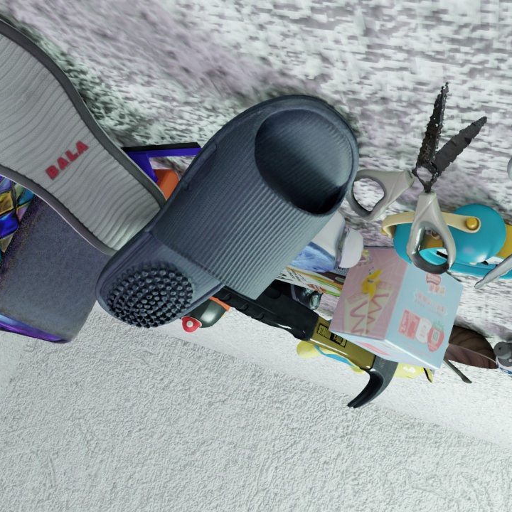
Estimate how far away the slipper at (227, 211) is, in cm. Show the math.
Edge pixels: (330, 105), (140, 326)
True size across the view: about 20.8 cm
Size in pixels = sqrt((330 - 140)^2 + (326 - 105)^2) = 291 px
Focal length: about 650 px
Distance from the camera = focal length * true size / size in pixels = 650 * 20.8 / 291 = 46.5 cm
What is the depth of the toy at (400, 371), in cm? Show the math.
Edge pixels: (296, 349), (432, 379)
True size across the view: about 21.7 cm
Size in pixels = sqrt((432 - 296)^2 + (379 - 349)^2) = 139 px
Distance from the camera = focal length * true size / size in pixels = 650 * 21.7 / 139 = 101.5 cm
